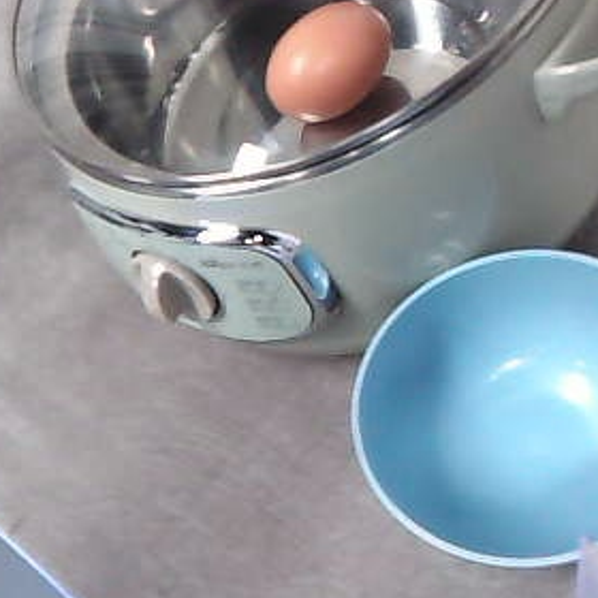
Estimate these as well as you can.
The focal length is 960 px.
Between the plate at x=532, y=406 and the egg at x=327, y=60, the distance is 16.7 centimetres.
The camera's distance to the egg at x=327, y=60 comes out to 40.4 centimetres.
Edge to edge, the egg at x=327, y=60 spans 5.8 centimetres.
